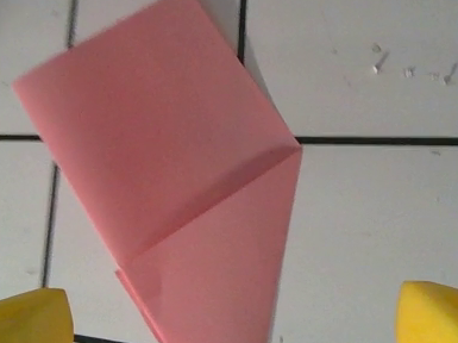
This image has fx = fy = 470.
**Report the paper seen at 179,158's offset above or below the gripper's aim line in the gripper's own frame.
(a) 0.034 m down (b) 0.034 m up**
(a)

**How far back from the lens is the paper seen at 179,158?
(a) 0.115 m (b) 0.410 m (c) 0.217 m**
(c)

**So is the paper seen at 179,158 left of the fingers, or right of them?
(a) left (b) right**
(a)

